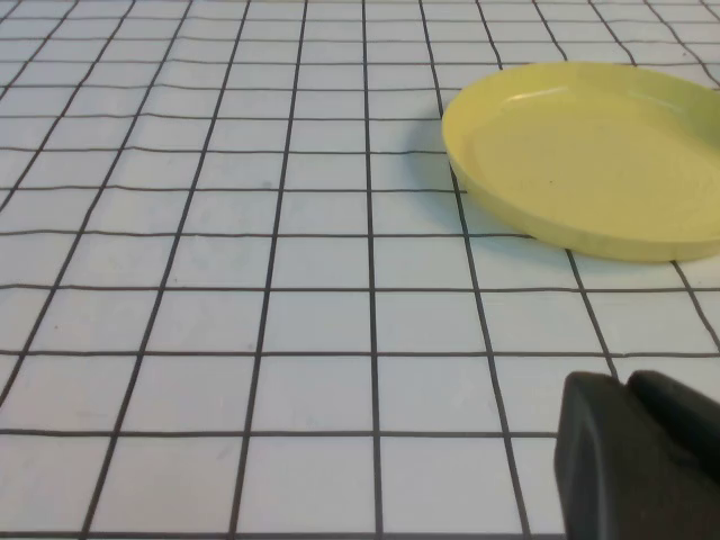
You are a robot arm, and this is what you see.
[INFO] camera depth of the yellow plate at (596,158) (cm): 37
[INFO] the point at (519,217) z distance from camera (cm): 32
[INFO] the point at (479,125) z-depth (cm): 40
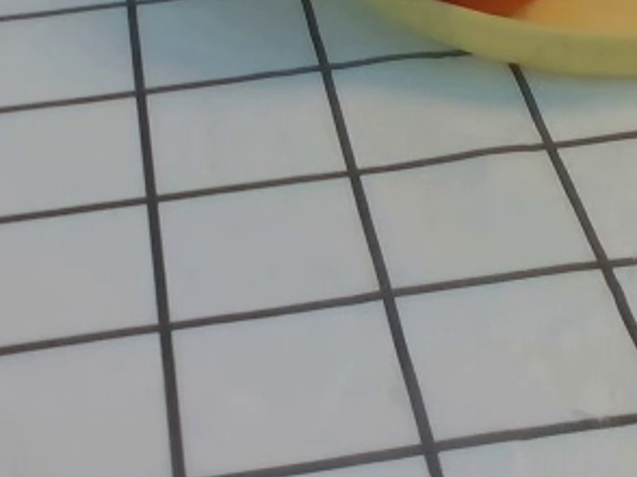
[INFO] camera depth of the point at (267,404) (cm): 26
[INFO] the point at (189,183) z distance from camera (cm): 30
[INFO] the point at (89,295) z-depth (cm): 28
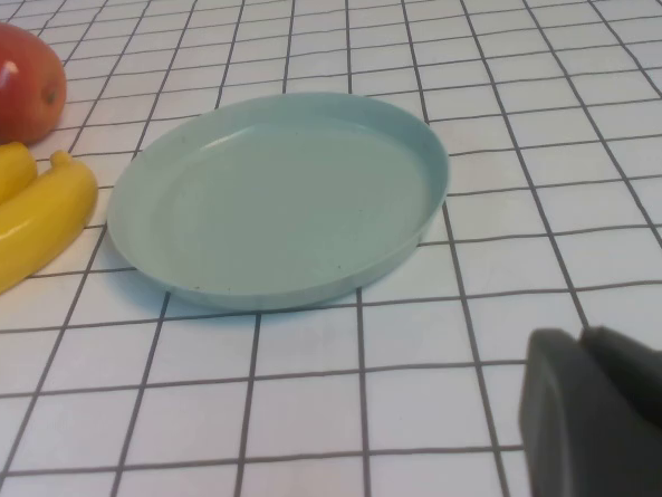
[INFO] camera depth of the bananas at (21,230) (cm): 36
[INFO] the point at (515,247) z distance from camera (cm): 34
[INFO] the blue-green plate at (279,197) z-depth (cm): 39
